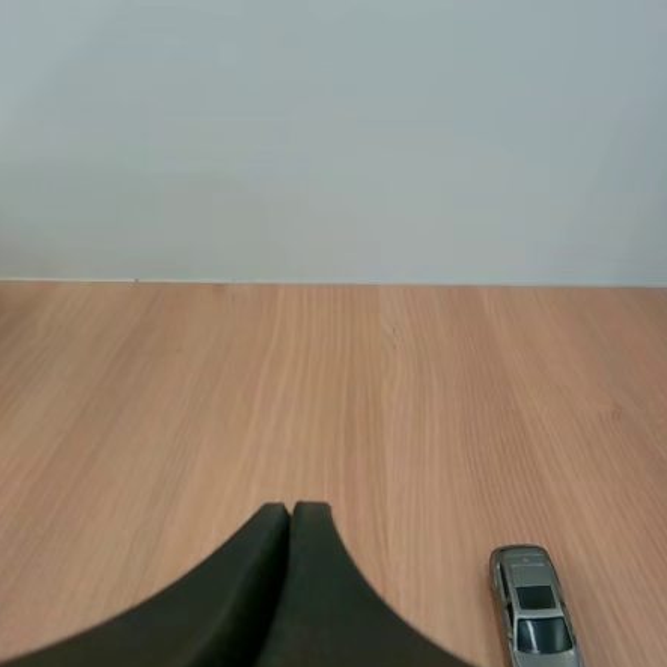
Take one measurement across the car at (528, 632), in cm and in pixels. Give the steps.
Real span: about 2.6 cm
Edge pixels: (503, 638), (571, 623)
Apparent span = sqrt((571 - 503)^2 + (638 - 623)^2) = 70 px
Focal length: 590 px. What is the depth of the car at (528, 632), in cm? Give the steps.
Depth = focal length * real span / apparent span = 590 * 2.6 / 70 = 21.9 cm
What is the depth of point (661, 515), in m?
0.283
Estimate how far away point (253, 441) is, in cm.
32.4
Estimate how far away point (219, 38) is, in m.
0.380
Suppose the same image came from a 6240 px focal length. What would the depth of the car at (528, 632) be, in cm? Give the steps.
Depth = focal length * real span / apparent span = 6240 * 2.6 / 70 = 231.8 cm
